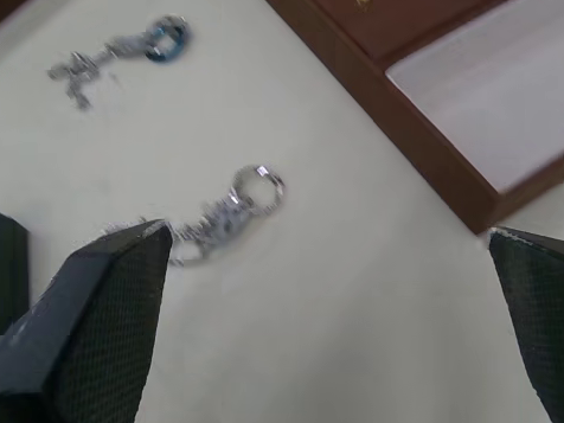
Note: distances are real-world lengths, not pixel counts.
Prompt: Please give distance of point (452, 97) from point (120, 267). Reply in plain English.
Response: approx 158 millimetres

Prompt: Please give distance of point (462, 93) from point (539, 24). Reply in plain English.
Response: approx 50 millimetres

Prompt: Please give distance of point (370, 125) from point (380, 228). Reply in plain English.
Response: approx 46 millimetres

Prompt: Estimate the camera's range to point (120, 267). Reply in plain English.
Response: Estimated at 72 millimetres.

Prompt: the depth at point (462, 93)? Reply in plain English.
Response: Looks like 187 millimetres.

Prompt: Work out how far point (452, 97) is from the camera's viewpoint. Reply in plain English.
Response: About 187 millimetres.

